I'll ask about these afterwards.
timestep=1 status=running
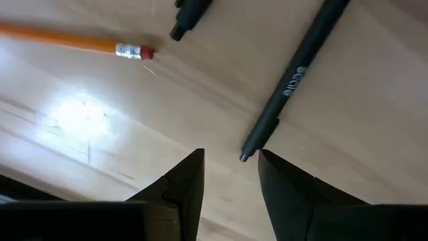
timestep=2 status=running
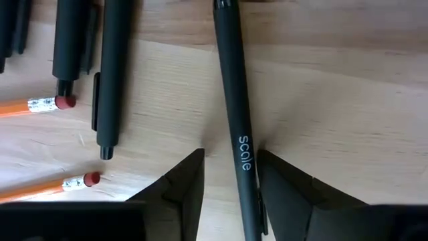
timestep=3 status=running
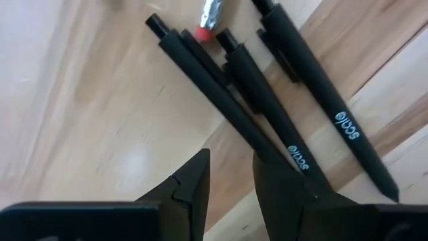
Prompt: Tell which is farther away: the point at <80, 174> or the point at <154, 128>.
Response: The point at <80, 174> is more distant.

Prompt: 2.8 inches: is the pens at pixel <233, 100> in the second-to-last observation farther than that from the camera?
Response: Yes

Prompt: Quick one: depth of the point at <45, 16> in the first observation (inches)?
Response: It's roughly 4.7 inches from the lens.

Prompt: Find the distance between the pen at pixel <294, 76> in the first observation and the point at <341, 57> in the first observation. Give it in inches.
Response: 1.0 inches

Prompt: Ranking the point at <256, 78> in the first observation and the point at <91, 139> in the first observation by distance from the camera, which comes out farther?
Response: I think the point at <91, 139> in the first observation.

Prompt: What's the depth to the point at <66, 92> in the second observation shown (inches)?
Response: The point at <66, 92> in the second observation shown sits about 4.0 inches away.

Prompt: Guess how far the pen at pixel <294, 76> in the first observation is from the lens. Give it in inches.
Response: Approximately 4.8 inches.

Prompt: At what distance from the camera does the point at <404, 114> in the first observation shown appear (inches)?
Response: Depth: 5.3 inches.

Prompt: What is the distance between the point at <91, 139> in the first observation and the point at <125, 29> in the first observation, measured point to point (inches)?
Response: The distance is about 4.2 inches.

